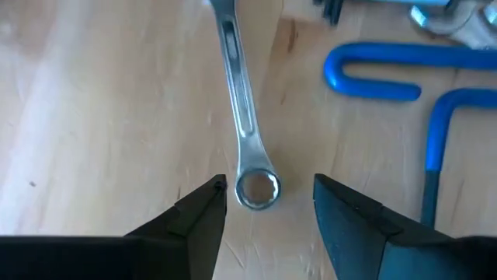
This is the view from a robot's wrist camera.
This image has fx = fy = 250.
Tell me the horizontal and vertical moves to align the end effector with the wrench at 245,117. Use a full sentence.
You point straight at the wrench at 245,117 after moving 0.5 inches to the left and 0.9 inches up.
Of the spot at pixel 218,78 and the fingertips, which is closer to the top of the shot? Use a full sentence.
The spot at pixel 218,78 is closer to the top edge than the fingertips.
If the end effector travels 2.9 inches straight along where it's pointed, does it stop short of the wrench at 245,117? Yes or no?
No
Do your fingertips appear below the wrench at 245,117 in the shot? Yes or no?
Yes.
